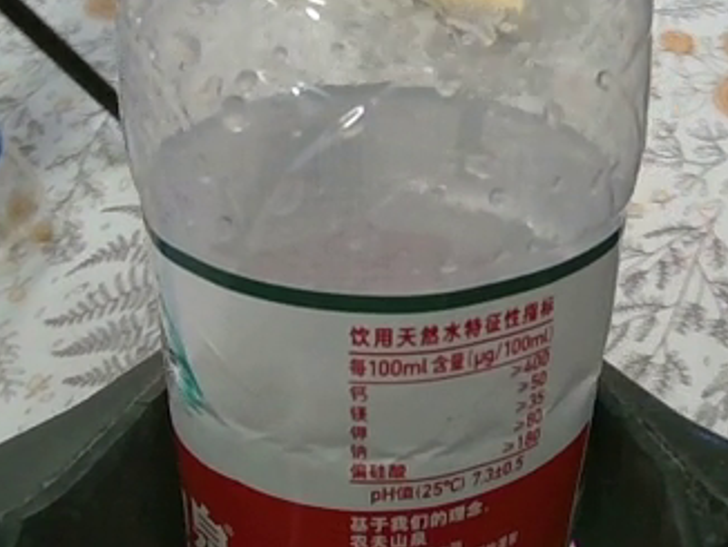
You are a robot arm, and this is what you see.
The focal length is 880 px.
Question: In this image, is the surface at column 126, row 271 over 200 mm away from the camera?
Answer: Yes.

Question: If you stretched a string from the surface at column 619, row 545 straight to the surface at column 222, row 204, how long would it be?
Answer: Roughly 66 mm.

Question: What's the range from the camera to the surface at column 619, row 545?
Answer: Roughly 111 mm.

Question: Check if the surface at column 336, row 521 is closer to camera than the surface at column 691, row 228.
Answer: Yes.

